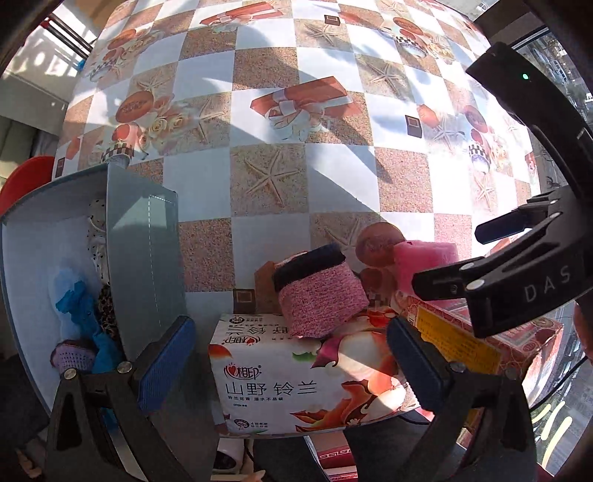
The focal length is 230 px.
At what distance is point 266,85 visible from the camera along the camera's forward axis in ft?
0.582

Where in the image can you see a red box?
[492,345]

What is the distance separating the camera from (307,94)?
0.594 feet

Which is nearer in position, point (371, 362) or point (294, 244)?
point (371, 362)

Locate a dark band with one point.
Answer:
[309, 265]

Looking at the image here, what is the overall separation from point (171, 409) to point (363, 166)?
0.258m

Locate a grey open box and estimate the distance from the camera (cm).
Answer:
(144,256), 12.5 cm

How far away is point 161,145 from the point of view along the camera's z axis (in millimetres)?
176

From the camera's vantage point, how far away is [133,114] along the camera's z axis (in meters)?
0.168

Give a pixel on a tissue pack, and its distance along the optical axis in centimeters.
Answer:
(296, 374), 13.7 centimeters

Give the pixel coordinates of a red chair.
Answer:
(26,177)

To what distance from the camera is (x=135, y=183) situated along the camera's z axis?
112mm

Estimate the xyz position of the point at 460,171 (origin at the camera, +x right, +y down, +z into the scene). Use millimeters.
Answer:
(197, -95, 199)

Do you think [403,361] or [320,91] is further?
[320,91]

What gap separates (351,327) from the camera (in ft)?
0.521

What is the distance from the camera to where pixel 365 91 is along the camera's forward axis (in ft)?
0.603

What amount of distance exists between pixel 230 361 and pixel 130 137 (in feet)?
0.765

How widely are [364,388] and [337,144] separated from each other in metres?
0.204

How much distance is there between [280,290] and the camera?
0.513ft

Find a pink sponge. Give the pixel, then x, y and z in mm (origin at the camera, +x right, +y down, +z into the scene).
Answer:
(423, 260), at (103, 5, 156)

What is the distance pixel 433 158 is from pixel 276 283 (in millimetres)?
209

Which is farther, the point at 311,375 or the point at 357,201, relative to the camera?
the point at 357,201

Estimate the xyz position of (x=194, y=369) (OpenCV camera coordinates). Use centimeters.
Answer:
(-9.2, 11.2, 18.4)
